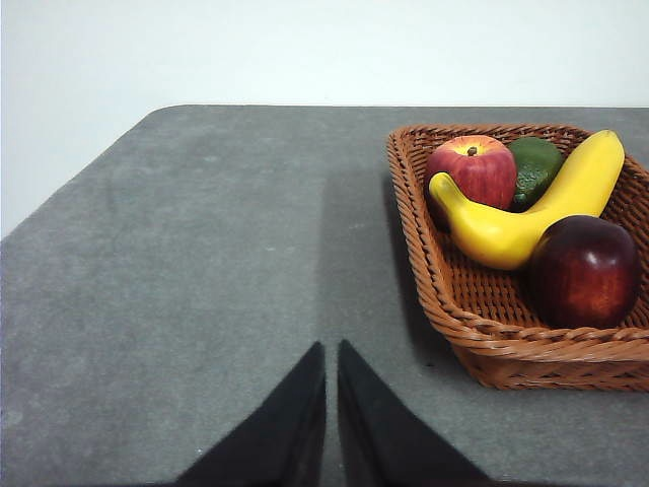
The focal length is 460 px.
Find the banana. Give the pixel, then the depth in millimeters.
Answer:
(537, 208), 328 millimeters

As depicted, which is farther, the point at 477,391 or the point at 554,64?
the point at 554,64

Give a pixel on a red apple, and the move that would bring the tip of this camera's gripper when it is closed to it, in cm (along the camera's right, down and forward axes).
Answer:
(472, 170), offset (10.0, -8.3, 21.0)

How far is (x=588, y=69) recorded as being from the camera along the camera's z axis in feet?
2.199

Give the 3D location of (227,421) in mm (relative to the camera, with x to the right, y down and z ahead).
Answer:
(-54, 92, 241)

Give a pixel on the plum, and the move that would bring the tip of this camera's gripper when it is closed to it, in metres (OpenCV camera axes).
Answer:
(581, 270), offset (0.139, -0.015, 0.137)

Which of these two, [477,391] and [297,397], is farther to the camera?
[477,391]

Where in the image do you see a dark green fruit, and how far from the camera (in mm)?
(535, 168), 371 mm

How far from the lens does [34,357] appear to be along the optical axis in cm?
27.7

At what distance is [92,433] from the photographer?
0.768 ft

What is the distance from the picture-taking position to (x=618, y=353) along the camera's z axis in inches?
8.07

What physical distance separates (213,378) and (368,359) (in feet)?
0.297

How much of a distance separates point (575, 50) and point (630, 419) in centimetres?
58.5

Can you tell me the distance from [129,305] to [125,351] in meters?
0.043

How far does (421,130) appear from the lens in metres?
0.434

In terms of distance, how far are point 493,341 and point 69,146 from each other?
741 mm

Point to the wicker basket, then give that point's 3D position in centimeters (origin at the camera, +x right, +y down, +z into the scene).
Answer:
(486, 345), at (6.9, 4.6, 20.8)

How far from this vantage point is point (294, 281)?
0.339m

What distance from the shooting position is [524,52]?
0.658 meters

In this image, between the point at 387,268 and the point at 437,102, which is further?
the point at 437,102

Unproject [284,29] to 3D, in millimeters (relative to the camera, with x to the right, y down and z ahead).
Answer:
(-66, -297, 641)

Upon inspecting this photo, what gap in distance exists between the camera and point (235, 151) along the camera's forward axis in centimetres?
55.0
